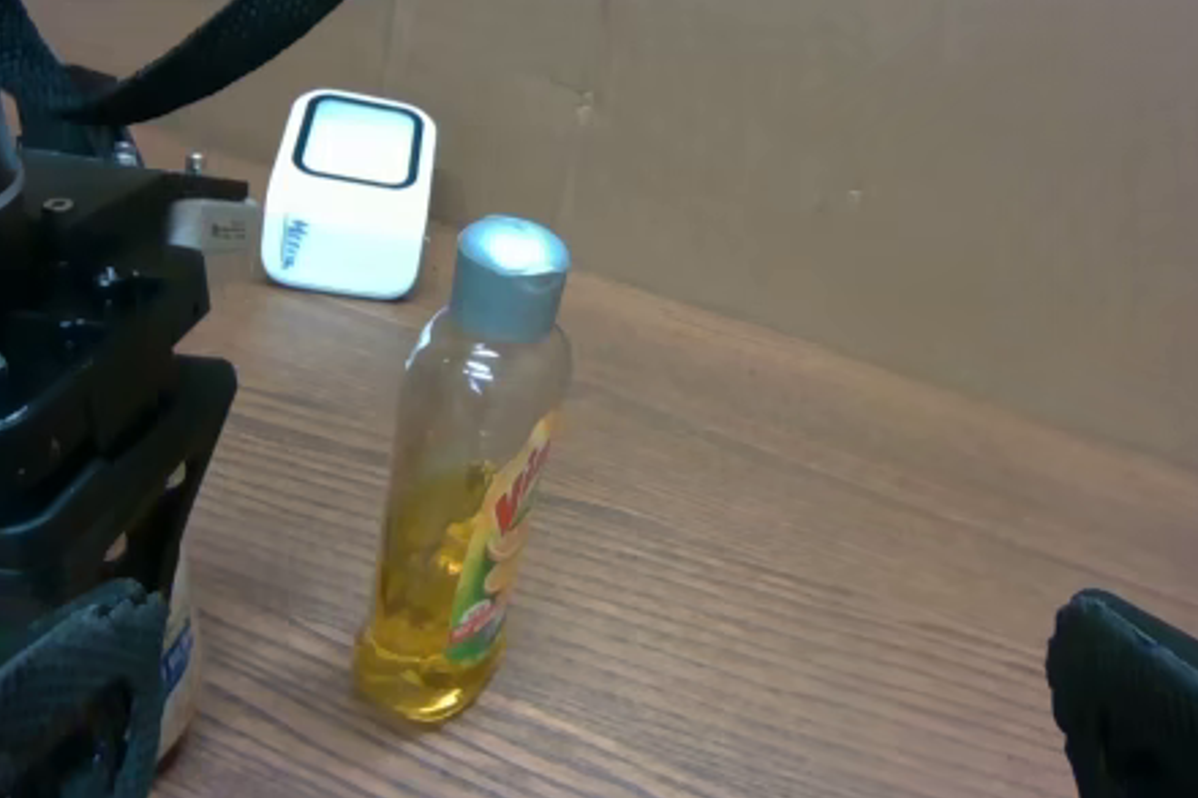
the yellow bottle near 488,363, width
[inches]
1.6
